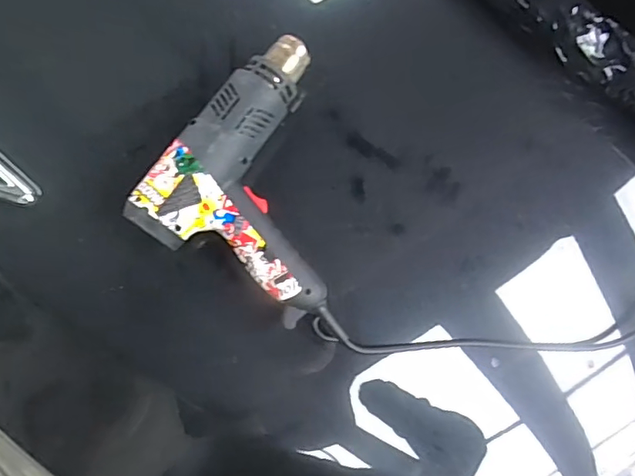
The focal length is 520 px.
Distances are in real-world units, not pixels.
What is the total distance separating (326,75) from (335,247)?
17.7 cm

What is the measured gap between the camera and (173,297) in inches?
19.24

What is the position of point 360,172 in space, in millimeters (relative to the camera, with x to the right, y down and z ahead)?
(42, -63, 504)

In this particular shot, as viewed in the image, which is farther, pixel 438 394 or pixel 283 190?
pixel 438 394

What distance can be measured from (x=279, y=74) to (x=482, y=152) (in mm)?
212

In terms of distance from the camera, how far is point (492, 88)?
51.9 centimetres

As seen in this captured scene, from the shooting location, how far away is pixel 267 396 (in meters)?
0.49

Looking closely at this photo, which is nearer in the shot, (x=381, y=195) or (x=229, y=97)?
(x=229, y=97)

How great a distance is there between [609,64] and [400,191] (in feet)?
0.76

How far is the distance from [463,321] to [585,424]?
37.88 inches

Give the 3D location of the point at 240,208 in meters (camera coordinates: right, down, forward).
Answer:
(-0.067, -0.026, 0.454)

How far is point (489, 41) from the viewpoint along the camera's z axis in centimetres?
52.0

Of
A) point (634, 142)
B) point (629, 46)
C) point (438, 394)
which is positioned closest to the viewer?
point (629, 46)

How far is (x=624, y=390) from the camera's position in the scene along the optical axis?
118.7cm

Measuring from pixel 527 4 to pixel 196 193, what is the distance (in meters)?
0.37

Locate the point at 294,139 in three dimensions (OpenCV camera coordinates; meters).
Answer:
(-0.022, -0.096, 0.505)

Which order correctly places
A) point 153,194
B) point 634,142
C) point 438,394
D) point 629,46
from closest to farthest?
point 153,194 < point 629,46 < point 634,142 < point 438,394

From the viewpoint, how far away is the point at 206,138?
0.44 m

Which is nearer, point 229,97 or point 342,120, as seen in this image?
point 229,97

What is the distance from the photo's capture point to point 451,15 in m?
0.53

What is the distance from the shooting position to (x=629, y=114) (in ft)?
1.69

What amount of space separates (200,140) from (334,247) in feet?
0.51

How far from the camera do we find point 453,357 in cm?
144.4
